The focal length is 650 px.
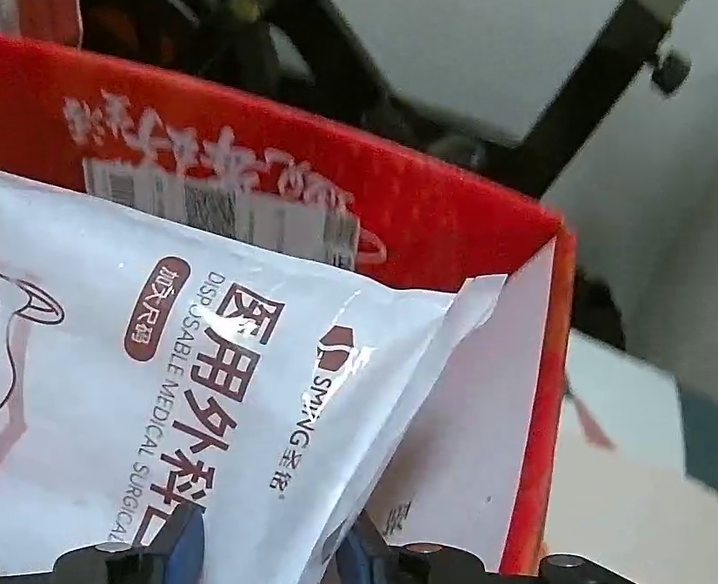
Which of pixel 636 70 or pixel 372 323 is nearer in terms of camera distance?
pixel 372 323

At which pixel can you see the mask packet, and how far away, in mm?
[91, 367], 146 mm

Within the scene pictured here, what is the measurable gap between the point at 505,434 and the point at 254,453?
0.072 metres

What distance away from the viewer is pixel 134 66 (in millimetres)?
242

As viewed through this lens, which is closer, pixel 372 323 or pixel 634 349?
pixel 372 323

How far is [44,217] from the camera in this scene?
0.161 m

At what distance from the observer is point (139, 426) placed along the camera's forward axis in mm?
143

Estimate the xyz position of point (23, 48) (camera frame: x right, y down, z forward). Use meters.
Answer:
(-0.144, -0.113, 0.246)

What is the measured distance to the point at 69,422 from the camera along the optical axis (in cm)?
14.4

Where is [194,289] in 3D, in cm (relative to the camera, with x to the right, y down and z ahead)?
(-3.8, -0.1, 14.8)

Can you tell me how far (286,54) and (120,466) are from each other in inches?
30.59

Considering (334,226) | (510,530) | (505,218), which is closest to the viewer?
(510,530)

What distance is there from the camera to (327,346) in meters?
0.142

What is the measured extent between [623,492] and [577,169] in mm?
844

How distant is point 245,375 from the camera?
142 millimetres

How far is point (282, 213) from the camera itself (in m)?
0.258

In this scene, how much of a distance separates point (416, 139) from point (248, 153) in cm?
39.4

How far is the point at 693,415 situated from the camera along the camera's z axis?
14.68 inches
